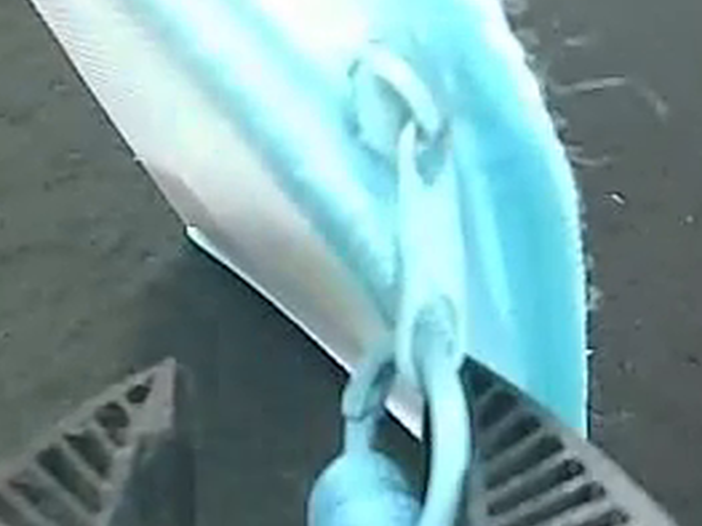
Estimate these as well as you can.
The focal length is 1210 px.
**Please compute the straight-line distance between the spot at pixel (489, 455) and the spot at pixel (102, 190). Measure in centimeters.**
around 22.2 cm

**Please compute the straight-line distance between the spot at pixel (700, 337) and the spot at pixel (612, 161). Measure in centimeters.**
around 6.1 cm

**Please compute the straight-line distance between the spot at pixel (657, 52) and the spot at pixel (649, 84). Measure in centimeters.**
around 1.6 cm

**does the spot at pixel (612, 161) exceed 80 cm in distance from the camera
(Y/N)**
N

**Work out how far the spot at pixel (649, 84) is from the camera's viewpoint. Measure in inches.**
around 14.6 in

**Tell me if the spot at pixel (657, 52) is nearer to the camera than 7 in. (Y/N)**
N

